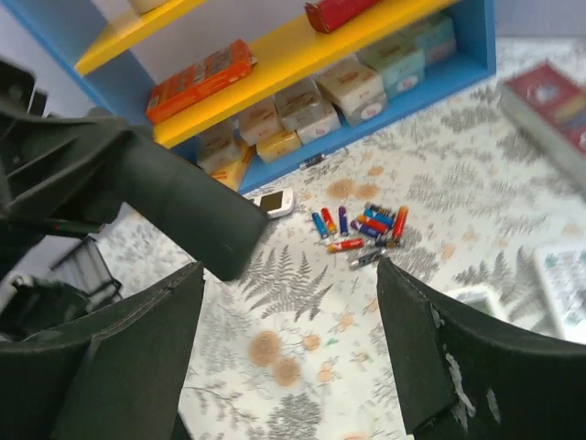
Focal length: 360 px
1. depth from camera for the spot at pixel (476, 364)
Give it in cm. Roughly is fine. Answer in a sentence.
The spot at pixel (476, 364) appears at a camera distance of 7cm.
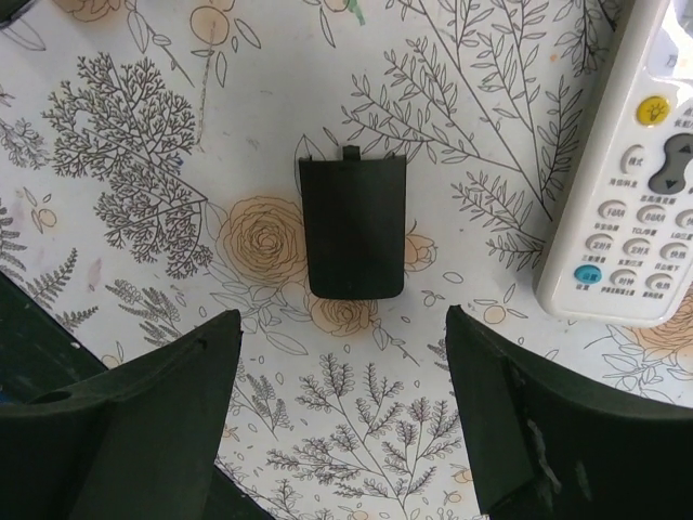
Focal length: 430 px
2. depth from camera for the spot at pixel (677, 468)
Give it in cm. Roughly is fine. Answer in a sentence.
The spot at pixel (677, 468) appears at a camera distance of 5cm.
